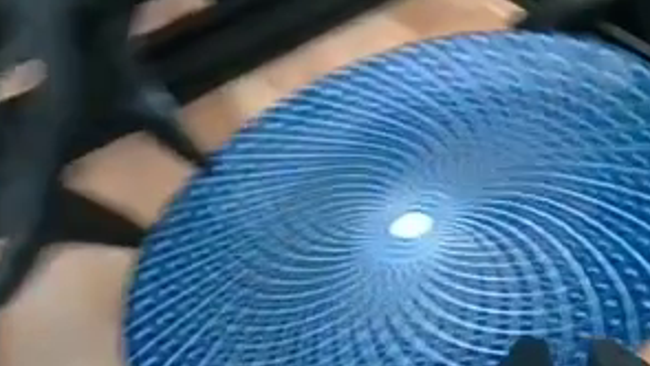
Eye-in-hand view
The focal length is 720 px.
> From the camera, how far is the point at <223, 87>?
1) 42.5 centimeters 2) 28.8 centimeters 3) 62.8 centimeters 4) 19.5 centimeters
1
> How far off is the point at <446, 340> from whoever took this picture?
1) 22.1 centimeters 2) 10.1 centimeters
1
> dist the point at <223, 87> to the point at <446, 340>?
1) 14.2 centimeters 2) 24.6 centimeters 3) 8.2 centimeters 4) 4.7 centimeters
2
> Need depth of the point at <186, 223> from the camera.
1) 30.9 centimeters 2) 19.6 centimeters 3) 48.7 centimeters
1
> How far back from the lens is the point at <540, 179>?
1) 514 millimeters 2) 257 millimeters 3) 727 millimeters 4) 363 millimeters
2
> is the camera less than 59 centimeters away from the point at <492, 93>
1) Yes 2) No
1
